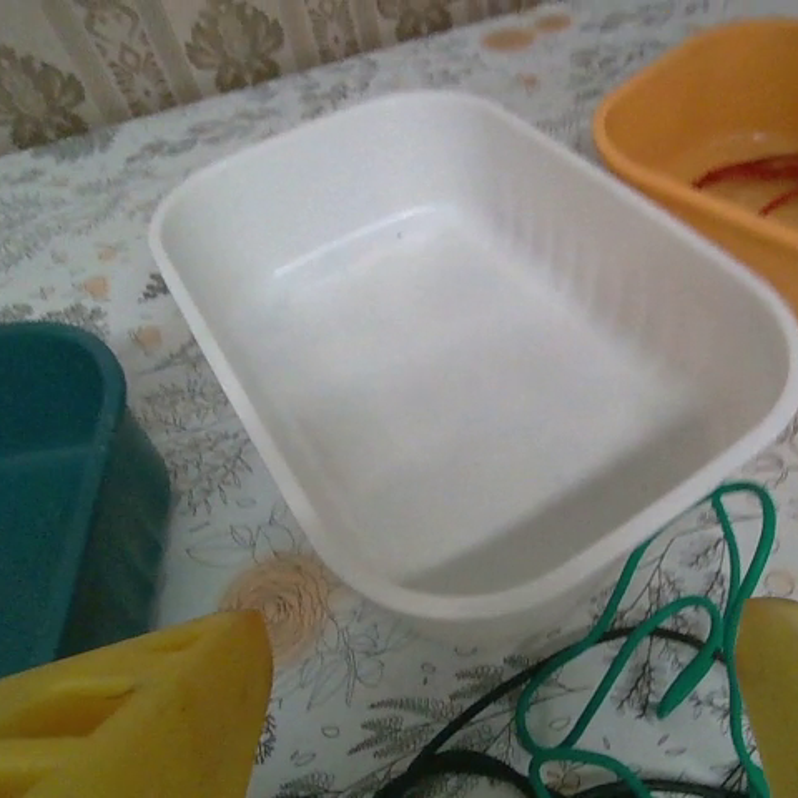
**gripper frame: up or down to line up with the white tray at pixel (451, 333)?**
Down

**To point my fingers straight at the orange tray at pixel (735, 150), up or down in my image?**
Up

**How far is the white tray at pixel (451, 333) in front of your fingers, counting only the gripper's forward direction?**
0.210 m

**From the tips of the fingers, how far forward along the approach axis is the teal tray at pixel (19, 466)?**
0.153 m

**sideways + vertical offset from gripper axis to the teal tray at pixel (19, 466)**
Left by 0.194 m, then down by 0.066 m

